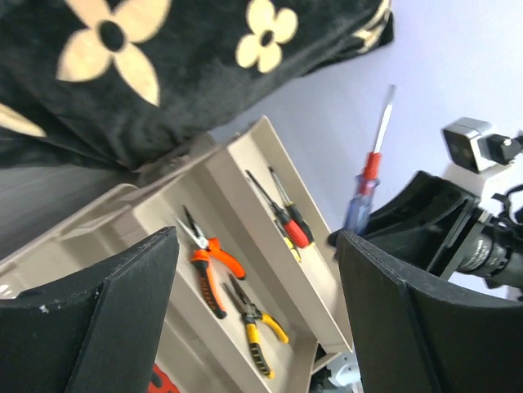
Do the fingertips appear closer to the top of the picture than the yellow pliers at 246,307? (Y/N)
Y.

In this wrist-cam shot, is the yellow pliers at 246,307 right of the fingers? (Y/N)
N

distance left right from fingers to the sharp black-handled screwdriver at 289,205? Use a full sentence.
Taken left-right from the claw, the sharp black-handled screwdriver at 289,205 is located 2.0 in right.

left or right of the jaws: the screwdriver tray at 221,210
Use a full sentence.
In this image, the screwdriver tray at 221,210 sits on the gripper's left.

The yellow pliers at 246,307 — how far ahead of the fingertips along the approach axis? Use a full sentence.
Measured along the approach axis, the fingertips are short of the yellow pliers at 246,307 by 3.8 in.

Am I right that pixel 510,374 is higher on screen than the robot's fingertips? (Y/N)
N.

